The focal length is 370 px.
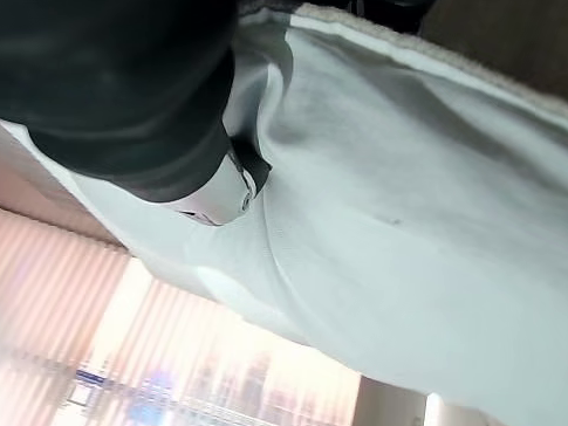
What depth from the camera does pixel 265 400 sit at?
5.684ft

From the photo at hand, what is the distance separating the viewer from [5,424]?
1.566 meters

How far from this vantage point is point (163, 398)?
1680 mm

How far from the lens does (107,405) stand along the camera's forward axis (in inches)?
64.70

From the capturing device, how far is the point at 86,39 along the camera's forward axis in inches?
4.64

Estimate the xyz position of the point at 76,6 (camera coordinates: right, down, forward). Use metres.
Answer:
(-0.064, -0.064, 0.110)

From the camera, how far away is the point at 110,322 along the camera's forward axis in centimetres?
175.6

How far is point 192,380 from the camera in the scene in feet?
5.645

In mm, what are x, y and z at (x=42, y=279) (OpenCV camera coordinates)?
(-1217, 334, 1775)

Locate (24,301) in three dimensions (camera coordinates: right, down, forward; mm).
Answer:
(-1285, 437, 1731)

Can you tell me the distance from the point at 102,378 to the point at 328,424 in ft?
3.547

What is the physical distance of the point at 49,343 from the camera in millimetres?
1694

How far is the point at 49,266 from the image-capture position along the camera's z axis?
5.898 ft
